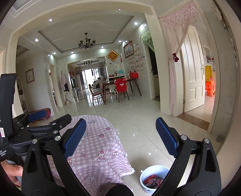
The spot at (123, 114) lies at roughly 2.23m from the camera.
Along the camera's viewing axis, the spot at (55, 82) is 3.48m out.
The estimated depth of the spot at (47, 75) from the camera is 2.61m.
